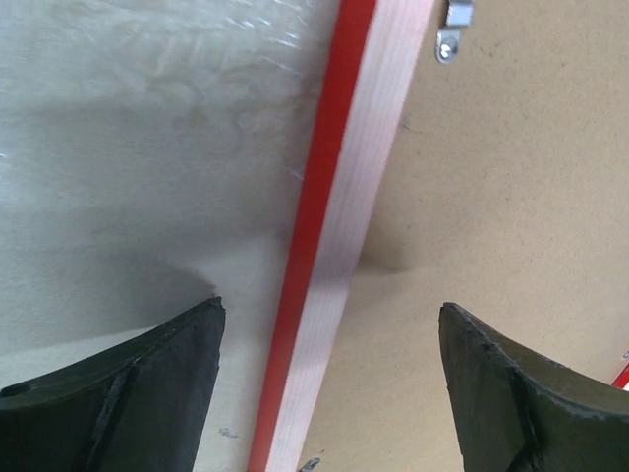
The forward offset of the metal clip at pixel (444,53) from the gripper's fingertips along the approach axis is 4.4 cm.
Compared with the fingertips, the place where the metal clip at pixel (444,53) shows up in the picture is higher.
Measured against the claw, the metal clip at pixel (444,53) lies right.
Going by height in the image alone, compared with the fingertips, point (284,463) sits lower.
